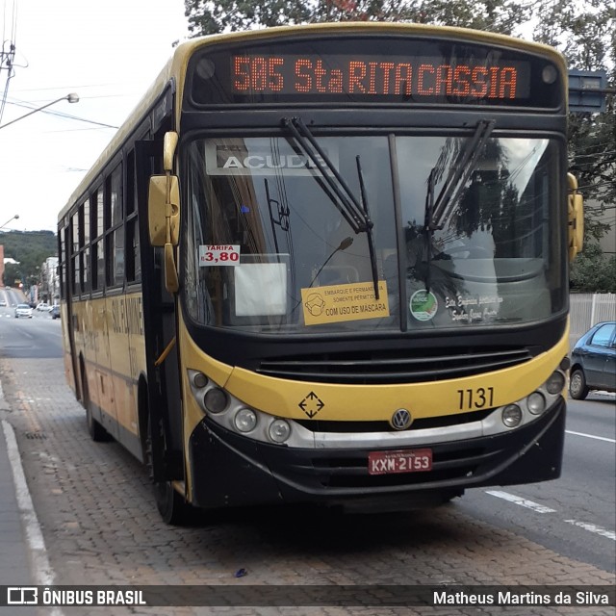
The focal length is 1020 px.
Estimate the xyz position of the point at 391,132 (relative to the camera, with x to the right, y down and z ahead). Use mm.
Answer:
(524, -1105, 6445)

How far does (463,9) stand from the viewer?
28.4m

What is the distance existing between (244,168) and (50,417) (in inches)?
435

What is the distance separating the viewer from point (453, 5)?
2831 centimetres

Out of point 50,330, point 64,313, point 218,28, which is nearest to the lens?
point 64,313

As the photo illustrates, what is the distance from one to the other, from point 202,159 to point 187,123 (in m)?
0.24

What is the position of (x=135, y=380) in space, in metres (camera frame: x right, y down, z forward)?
(-1.43, 0.60, 8.46)

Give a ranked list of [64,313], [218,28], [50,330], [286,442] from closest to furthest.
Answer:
1. [286,442]
2. [64,313]
3. [218,28]
4. [50,330]

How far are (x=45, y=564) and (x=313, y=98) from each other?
345 centimetres

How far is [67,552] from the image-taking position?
23.6 feet

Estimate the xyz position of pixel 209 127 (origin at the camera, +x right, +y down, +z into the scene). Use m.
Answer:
(-0.61, -1.11, 6.32)

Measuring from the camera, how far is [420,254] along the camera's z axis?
636 centimetres

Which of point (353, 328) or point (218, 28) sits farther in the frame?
point (218, 28)

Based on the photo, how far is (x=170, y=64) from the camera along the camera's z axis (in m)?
6.73

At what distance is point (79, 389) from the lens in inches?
544

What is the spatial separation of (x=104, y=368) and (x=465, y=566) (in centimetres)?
533

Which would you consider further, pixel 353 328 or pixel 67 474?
pixel 67 474

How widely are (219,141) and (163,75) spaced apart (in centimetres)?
104

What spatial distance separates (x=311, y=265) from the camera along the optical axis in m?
6.28

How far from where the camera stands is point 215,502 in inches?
246

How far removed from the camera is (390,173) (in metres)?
6.38

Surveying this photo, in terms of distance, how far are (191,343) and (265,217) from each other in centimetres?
90
